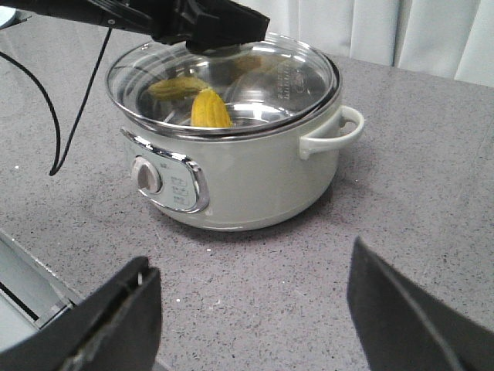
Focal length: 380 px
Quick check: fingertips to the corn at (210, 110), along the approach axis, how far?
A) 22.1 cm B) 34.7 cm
B) 34.7 cm
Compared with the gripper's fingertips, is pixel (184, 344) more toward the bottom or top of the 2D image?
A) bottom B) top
A) bottom
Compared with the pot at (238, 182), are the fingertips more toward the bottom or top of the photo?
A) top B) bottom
B) bottom
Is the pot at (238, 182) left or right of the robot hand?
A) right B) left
B) left
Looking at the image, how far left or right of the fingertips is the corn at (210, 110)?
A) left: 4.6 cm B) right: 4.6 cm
A) left: 4.6 cm
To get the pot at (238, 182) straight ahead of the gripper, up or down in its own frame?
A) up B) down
B) down
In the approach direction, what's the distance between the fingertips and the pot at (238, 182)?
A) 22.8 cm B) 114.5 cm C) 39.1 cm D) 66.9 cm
A) 22.8 cm
